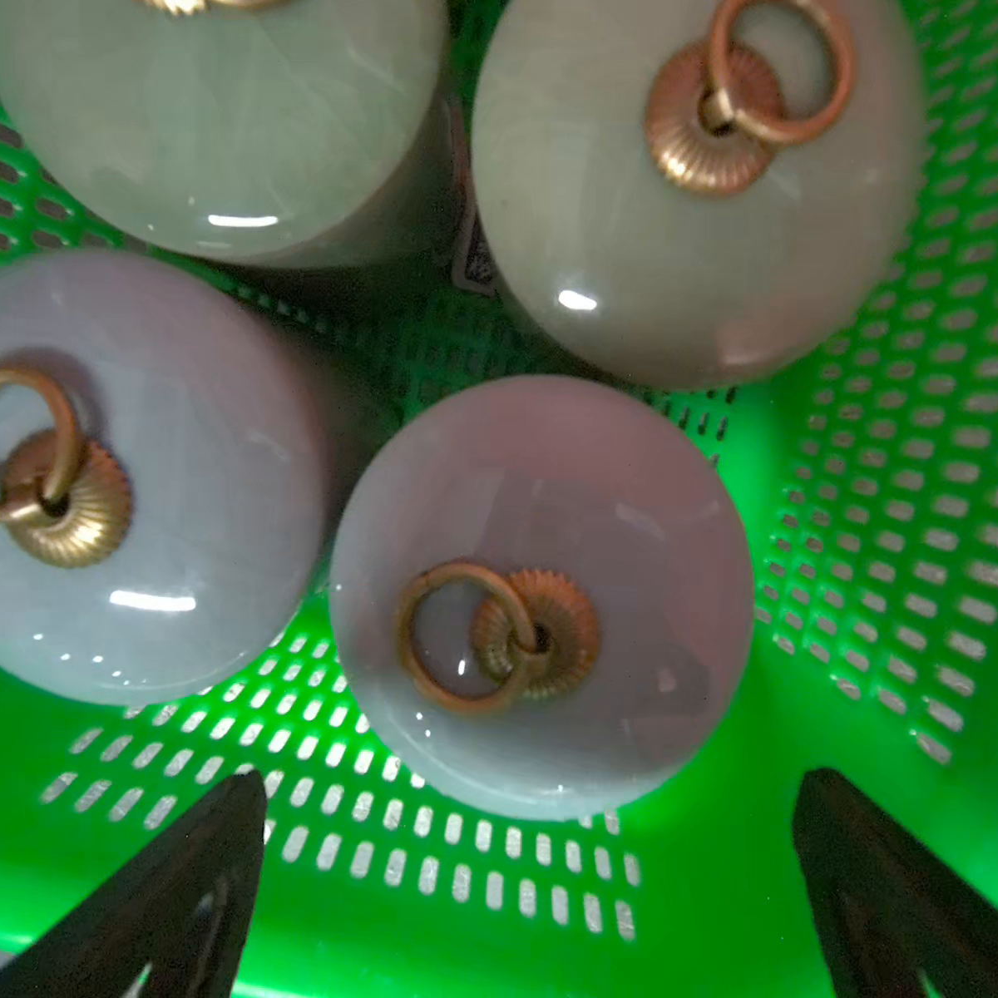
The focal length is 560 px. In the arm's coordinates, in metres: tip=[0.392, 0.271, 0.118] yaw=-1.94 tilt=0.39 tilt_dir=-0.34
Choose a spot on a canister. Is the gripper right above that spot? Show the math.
Canister: pixel (540, 596)
Going straight down, the gripper lands at: (523, 774)
Error right in the picture ≈ 0.002 m
Error up in the picture ≈ 0.033 m
Picture right, in the arm's axes = (cos(yaw), sin(yaw)) = (cos(-1.94), sin(-1.94)) = (-0.361, -0.933)
Picture up, in the arm's axes = (-sin(yaw), cos(yaw)) = (0.933, -0.361)
Move = error right × picture right + error up × picture up = 0.002 × (-0.361, -0.933) + 0.033 × (0.933, -0.361) = (0.030, -0.014) m
New position = tip + move = (0.392, 0.271) + (0.030, -0.014) = (0.422, 0.257) m
Distance to move = √(0.030² + (-0.014)²) = 0.033 m
Lined up (within 0.02 m)? 0.033 ≥ 0.02, so no
